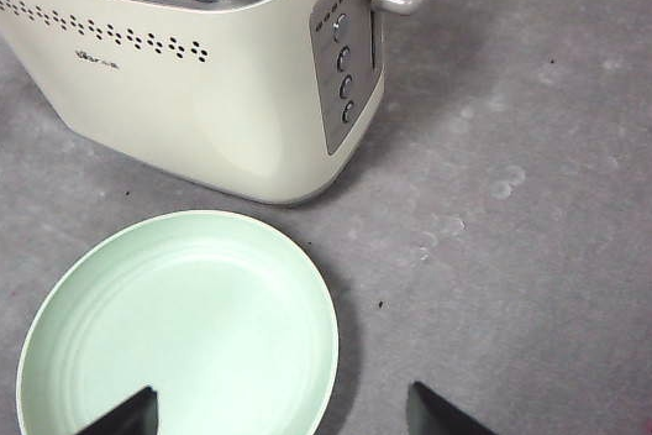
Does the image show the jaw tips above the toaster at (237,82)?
no
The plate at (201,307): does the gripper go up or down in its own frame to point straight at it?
down
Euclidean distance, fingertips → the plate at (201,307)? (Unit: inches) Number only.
10.2
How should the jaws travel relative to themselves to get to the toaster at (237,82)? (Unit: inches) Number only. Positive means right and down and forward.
-0.9, -2.3, +8.1
